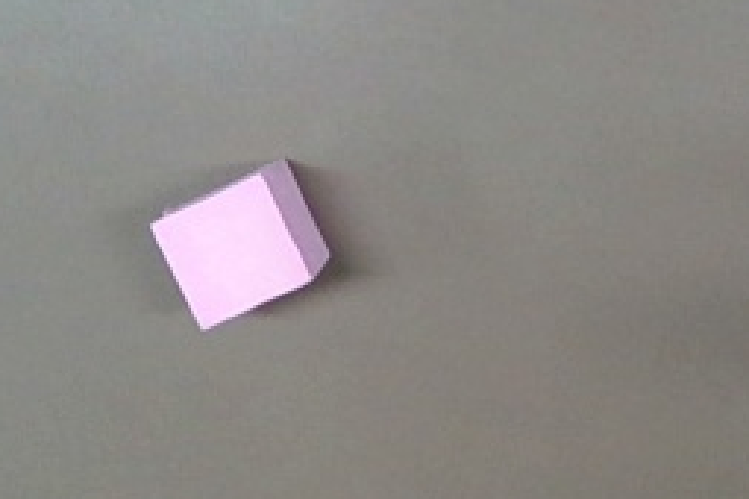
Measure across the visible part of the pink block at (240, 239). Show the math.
Actual size ≈ 5.9 cm
Opposite edges: (218, 193), (270, 301)
Size in pixels = √((270 - 218)² + (301 - 193)²) = 120 px
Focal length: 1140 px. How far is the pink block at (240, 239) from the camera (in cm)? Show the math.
Depth = focal length · actual size / size in pixels = 1140 · 5.9 / 120 = 56.0 cm
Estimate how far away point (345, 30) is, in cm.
60.5
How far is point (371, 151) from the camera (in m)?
0.613
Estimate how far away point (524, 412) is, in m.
0.632
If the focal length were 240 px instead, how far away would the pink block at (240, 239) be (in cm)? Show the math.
Depth = focal length · actual size / size in pixels = 240 · 5.9 / 120 = 11.8 cm
